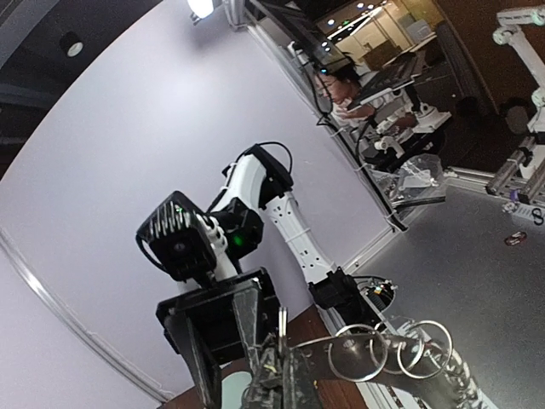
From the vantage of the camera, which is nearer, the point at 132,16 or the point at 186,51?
the point at 186,51

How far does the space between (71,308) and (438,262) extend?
1.086 m

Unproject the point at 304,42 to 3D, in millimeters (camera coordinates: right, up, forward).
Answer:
(47, 340, 501)

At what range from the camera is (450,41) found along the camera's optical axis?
2172 mm

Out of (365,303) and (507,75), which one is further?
(507,75)

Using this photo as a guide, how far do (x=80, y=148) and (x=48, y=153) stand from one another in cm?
12.4

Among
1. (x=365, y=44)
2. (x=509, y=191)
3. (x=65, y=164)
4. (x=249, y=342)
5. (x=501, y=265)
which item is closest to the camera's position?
(x=249, y=342)

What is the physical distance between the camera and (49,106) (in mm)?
2396

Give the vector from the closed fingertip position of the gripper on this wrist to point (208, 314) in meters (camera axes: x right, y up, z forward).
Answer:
(-0.059, -0.029, 0.120)

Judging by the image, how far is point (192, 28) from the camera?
0.629m

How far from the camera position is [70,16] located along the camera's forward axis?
1.611m

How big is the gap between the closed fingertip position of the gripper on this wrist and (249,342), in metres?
0.098

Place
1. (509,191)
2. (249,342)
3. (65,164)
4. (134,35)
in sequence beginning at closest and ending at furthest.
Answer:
1. (249,342)
2. (509,191)
3. (134,35)
4. (65,164)

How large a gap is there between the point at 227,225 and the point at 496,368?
17.60 inches

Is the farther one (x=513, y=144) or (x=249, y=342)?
(x=513, y=144)

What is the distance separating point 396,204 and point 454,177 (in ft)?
0.683

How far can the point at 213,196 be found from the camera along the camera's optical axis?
29.10 inches

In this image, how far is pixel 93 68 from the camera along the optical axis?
0.608m

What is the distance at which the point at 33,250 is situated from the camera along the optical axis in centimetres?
68.5

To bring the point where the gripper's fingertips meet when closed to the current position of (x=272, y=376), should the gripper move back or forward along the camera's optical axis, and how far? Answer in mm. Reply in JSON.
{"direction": "back", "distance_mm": 21}

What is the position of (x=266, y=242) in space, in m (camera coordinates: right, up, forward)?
(-0.038, -0.080, 0.780)

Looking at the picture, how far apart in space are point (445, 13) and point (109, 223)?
298.2 cm

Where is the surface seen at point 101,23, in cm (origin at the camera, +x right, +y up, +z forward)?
(-174.8, 184.6, 199.5)

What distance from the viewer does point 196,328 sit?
21.1cm

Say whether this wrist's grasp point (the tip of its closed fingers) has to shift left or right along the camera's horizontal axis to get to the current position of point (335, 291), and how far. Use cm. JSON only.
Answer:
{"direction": "right", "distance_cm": 11.0}

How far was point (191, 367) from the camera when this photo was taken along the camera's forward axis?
17.2 cm

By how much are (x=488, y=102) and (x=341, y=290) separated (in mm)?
2969
